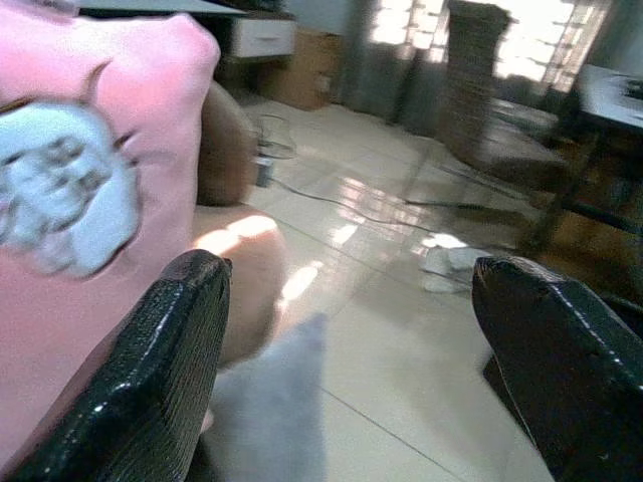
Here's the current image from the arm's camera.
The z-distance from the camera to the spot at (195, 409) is 74 mm.
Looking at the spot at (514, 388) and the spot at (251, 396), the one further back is the spot at (251, 396).
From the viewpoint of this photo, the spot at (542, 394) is 77 mm away.
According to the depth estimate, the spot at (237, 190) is 897 mm from the camera.
